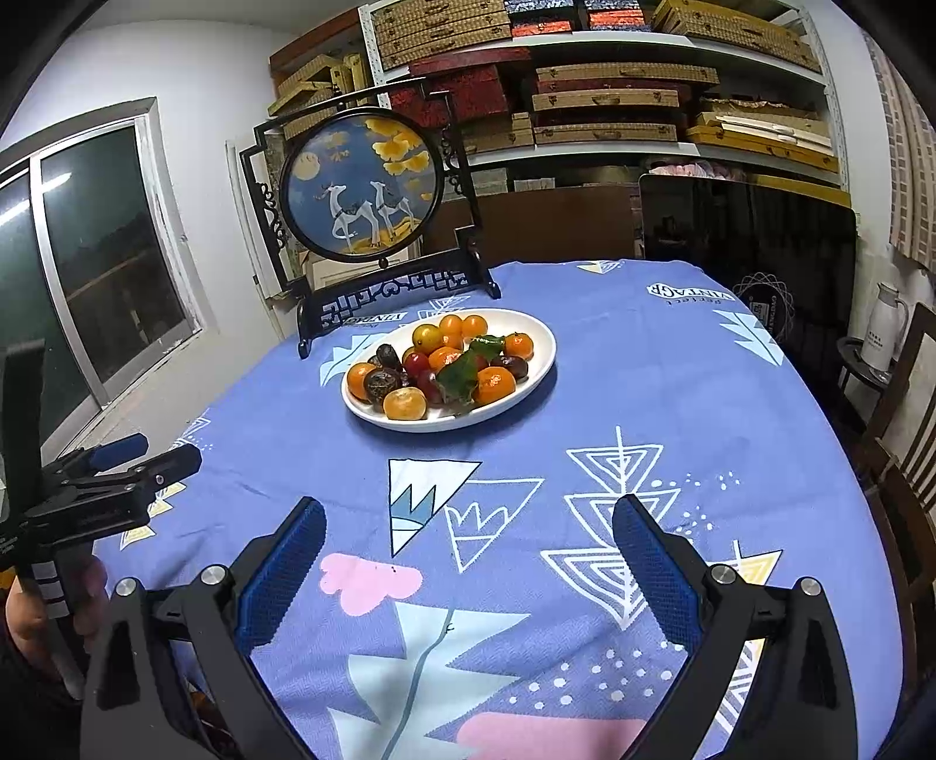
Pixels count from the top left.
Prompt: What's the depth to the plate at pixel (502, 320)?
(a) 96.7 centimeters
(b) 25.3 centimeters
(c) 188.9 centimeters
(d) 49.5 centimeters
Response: (d) 49.5 centimeters

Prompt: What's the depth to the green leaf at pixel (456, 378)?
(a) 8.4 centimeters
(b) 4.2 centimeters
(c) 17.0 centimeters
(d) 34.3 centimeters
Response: (d) 34.3 centimeters

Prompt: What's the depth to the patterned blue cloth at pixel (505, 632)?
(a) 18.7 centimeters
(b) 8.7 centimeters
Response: (a) 18.7 centimeters

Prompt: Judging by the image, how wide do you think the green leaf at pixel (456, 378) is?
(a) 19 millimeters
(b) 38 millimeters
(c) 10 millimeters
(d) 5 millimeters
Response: (b) 38 millimeters

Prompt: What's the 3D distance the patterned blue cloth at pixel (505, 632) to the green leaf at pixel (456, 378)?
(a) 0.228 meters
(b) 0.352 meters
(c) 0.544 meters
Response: (a) 0.228 meters

